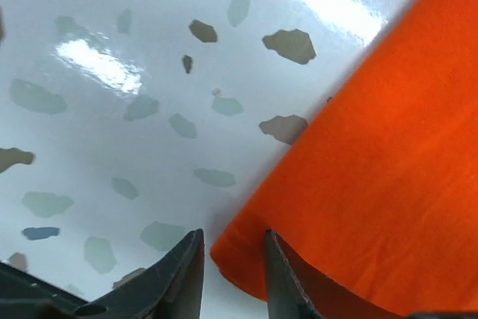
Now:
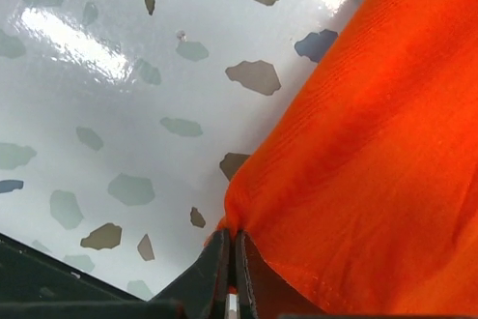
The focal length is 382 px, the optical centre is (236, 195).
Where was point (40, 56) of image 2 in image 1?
[79, 112]
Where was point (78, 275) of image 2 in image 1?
hidden
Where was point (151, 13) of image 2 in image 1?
[188, 71]
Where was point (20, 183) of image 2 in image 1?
[56, 230]
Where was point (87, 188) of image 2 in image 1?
[121, 235]
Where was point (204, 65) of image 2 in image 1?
[238, 119]
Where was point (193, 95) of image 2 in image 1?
[227, 147]
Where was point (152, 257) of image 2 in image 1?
hidden
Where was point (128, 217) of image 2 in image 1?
hidden
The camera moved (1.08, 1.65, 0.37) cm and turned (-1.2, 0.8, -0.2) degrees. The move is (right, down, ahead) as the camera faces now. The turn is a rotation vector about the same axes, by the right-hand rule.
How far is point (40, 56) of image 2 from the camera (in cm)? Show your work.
Match in image 1: (79, 112)
Lens distortion: small
With the camera's turn undone = (79, 112) rotated by (1.2, -0.8, 0.2) degrees = (72, 103)
Disparity in y = 103 - 56 = 47 px
Pixels from centre = 103 - 195 = -92 px
Depth = (focal length × move down - pixels from centre × move ahead) / disparity = (382 × 1.65 - (-92) × 0.37) / 47 = (630.3 - (-34.04)) / 47 = 664.34 / 47 = 14.1 cm
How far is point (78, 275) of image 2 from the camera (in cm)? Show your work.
Match in image 1: hidden, so can't triangulate
Estimated depth ≈ 17.6 cm
